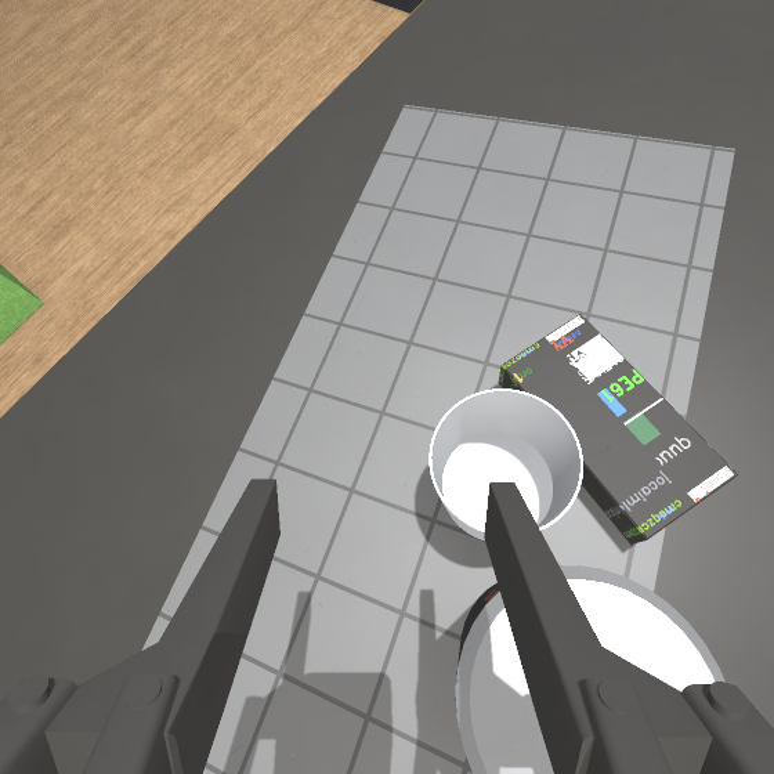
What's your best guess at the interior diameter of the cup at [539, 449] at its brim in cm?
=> 6.2 centimeters.
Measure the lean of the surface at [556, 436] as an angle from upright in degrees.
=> 2 deg.
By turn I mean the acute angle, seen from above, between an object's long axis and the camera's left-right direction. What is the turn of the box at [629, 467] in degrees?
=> 58 deg.
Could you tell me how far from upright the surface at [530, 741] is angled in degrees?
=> 90 deg.
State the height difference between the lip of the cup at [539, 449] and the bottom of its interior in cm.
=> 5.8 centimeters.
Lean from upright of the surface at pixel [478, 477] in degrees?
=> 90 deg.
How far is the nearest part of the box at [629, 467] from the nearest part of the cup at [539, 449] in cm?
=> 0.5 centimeters.
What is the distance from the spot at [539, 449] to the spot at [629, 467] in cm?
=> 4.5 centimeters.
